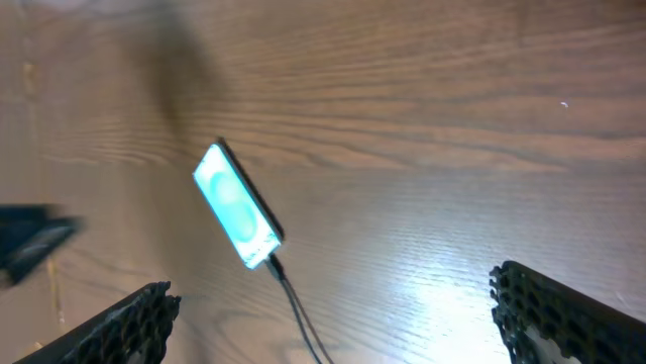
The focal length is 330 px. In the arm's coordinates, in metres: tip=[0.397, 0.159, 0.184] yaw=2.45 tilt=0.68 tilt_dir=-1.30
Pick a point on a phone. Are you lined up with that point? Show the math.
Phone: at (252, 228)
Where the gripper would land if it went straight down: (457, 213)
Offset right in the picture ≈ -0.216 m
Offset up in the picture ≈ -0.036 m
Picture right, in the arm's axes = (cos(yaw), sin(yaw)) = (cos(2.45), sin(2.45)) = (-0.770, 0.638)
Picture up, in the arm's axes = (-sin(yaw), cos(yaw)) = (-0.638, -0.770)
Move = offset right × picture right + offset up × picture up = -0.216 × (-0.770, 0.638) + (-0.036) × (-0.638, -0.770) = (0.189, -0.110) m
New position = tip + move = (0.397, 0.159) + (0.189, -0.110) = (0.586, 0.049) m
Distance to move = √(0.189² + (-0.110)²) = 0.219 m
Lined up (within 0.02 m)? 0.219 ≥ 0.02, so no
